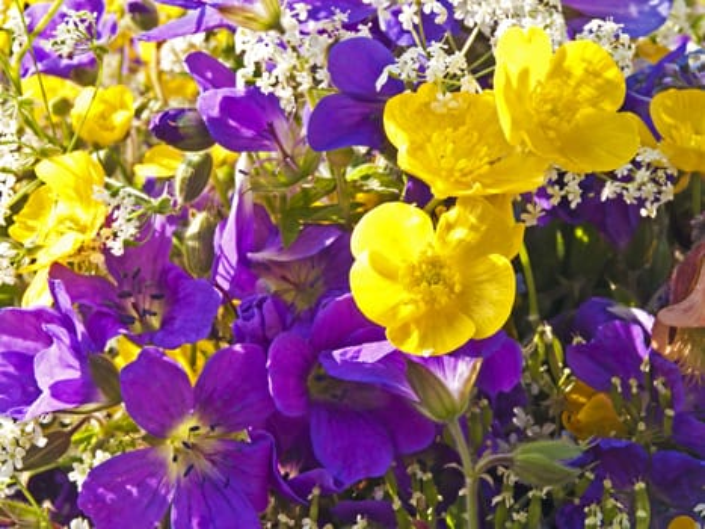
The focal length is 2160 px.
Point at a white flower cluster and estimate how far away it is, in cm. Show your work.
Pixel: (290, 55)
Opposite edges: (239, 82), (366, 29)
Size in the image = √((366 - 239)² + (82 - 29)²) = 138 px
Physical size ≈ 2.1 cm
Depth = focal length · physical size / size in the image = 2160 · 2.1 / 138 = 32.9 cm
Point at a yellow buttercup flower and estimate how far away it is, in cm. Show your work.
Pixel: (437, 272)
Opposite edges: (352, 290), (517, 251)
Size in the image = √((517 - 352)² + (290 - 251)²) = 170 px
Physical size ≈ 2.5 cm
Depth = focal length · physical size / size in the image = 2160 · 2.5 / 170 = 31.8 cm
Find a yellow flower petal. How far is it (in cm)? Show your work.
Pixel: (432, 333)
Opposite edges: (388, 339), (474, 325)
Size in the image = √((474 - 388)² + (339 - 325)²) = 87 px
Physical size ≈ 1.3 cm
Depth = focal length · physical size / size in the image = 2160 · 1.3 / 87 = 32.3 cm
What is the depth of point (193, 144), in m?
0.35
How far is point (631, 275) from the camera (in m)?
0.39
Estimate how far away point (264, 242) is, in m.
0.35
